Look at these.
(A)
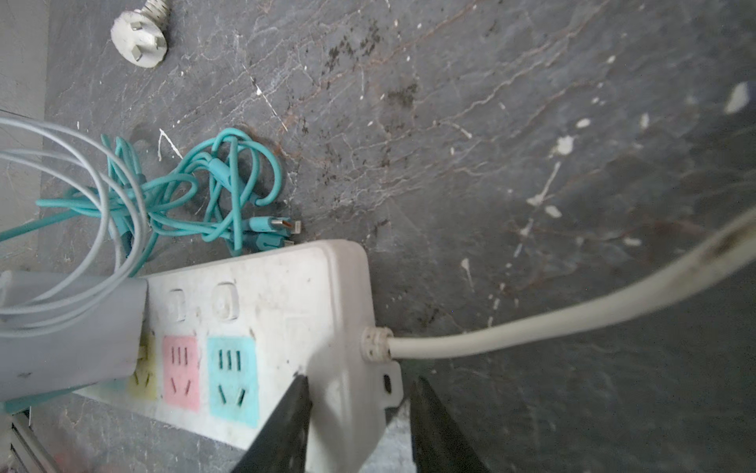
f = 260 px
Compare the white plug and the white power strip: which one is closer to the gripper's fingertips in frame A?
the white power strip
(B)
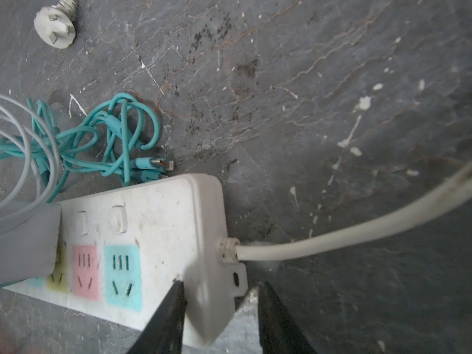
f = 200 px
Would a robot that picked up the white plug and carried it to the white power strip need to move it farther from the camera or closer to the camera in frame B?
closer
